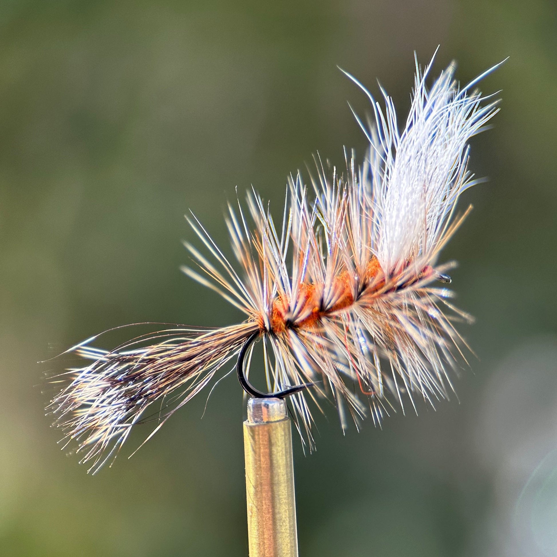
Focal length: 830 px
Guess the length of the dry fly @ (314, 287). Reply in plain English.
close to 3.8 cm
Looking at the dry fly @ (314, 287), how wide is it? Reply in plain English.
Somewhere near 1.8 cm.
